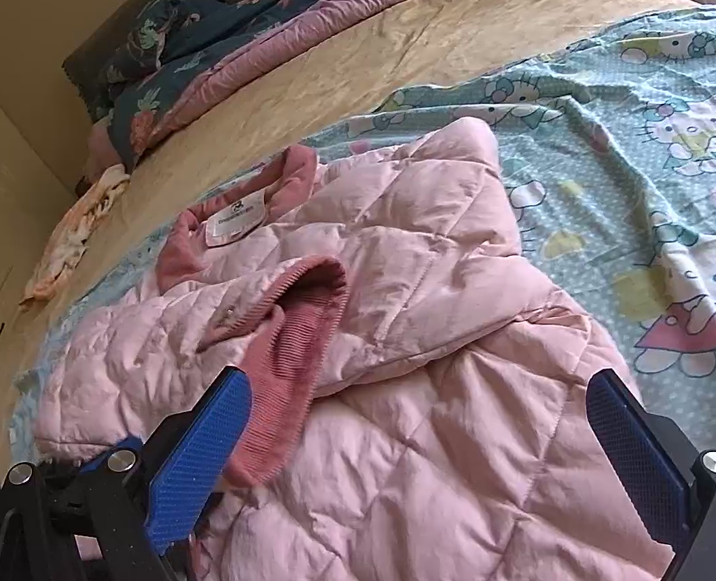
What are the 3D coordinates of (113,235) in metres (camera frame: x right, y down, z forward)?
(-0.577, -0.113, 0.852)

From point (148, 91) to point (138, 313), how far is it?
1.154m

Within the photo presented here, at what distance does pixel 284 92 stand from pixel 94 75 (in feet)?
5.237

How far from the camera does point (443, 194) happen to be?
0.844ft

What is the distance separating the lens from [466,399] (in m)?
0.192

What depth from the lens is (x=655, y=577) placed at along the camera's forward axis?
0.316 ft

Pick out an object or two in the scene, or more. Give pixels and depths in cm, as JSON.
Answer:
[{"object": "folded floral quilt", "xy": [259, 36], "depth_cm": 101.0}, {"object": "jacket", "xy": [422, 491], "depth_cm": 17.4}]

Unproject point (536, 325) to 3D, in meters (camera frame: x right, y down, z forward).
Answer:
(0.090, 0.019, 0.199)

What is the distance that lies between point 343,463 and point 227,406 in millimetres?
119

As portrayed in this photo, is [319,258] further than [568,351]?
Yes

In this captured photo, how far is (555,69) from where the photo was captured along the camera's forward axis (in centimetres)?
37.3

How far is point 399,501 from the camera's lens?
17.7 centimetres

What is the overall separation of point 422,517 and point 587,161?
0.923ft

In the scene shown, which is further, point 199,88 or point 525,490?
point 199,88

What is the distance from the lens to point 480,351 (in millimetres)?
208

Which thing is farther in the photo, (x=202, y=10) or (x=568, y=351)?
(x=202, y=10)

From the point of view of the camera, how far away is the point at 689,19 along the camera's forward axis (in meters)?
0.317

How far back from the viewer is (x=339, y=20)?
94.5 cm
